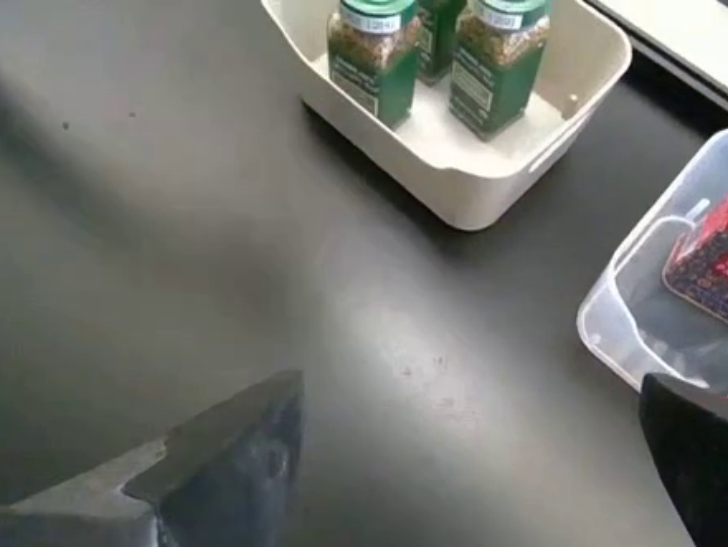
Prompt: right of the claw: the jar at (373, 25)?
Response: No

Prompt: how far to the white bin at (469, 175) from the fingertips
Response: 19.4 centimeters

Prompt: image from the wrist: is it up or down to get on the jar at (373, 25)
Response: Up

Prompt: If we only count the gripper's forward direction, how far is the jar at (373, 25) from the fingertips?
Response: 22.0 centimeters

